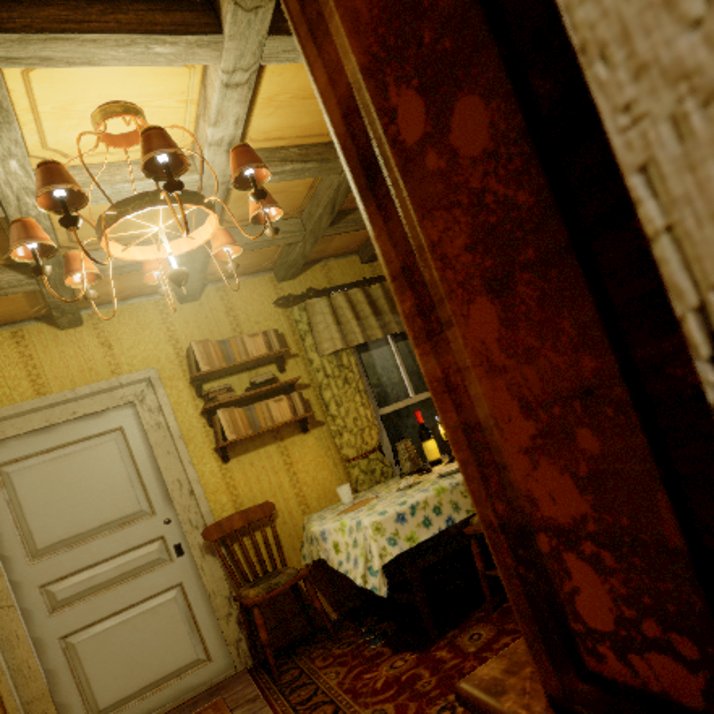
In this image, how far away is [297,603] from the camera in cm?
395

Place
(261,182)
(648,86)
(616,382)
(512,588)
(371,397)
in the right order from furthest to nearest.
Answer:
(371,397), (261,182), (512,588), (616,382), (648,86)

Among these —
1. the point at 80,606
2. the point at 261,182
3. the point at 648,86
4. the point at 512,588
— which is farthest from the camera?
the point at 80,606

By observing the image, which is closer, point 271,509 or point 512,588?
point 512,588

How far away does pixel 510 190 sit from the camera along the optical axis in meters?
0.47

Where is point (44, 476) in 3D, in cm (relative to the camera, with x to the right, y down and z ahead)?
(-215, 85, 365)

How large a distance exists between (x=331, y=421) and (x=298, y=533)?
95cm

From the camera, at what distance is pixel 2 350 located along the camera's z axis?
374 centimetres

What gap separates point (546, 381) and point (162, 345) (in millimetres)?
4017

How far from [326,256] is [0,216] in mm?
2712

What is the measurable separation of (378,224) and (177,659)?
3.99m

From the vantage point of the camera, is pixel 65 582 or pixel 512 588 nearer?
pixel 512 588

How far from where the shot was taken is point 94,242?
3.18 meters

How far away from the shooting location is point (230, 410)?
12.9 ft

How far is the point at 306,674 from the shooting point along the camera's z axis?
3167 millimetres

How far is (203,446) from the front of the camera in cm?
403

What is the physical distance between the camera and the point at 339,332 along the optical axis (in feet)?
14.7

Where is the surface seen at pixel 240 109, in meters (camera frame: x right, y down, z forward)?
(-0.48, -1.01, 2.33)

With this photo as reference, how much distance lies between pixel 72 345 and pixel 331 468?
214 cm

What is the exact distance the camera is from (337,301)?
179 inches

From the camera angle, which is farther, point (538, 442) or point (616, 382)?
point (538, 442)

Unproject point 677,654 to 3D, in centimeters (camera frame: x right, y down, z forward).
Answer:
(29, 27, 42)

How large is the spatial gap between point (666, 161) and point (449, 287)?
326 millimetres
